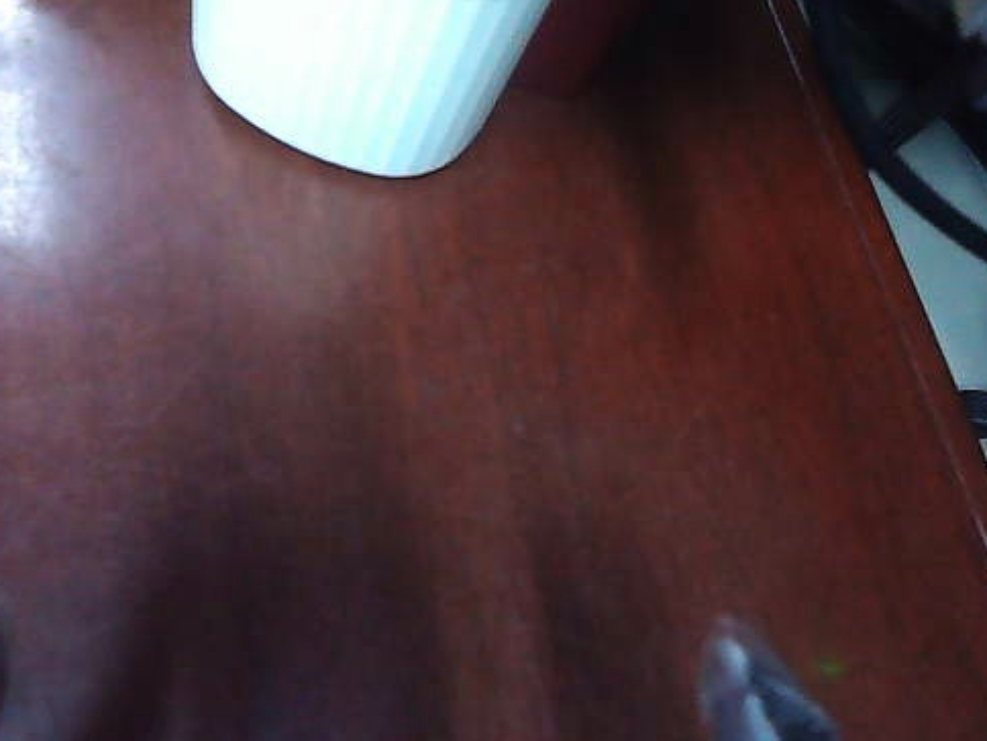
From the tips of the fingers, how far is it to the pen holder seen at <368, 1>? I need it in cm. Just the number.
13.5
